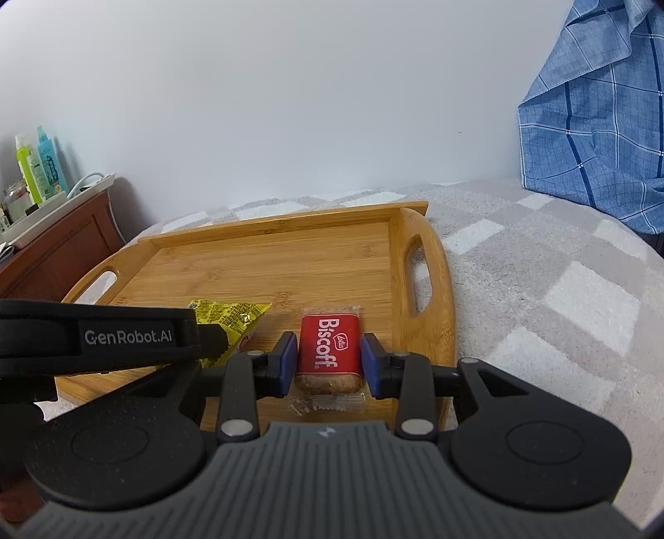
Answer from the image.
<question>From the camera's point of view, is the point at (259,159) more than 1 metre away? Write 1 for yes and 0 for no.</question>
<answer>0</answer>
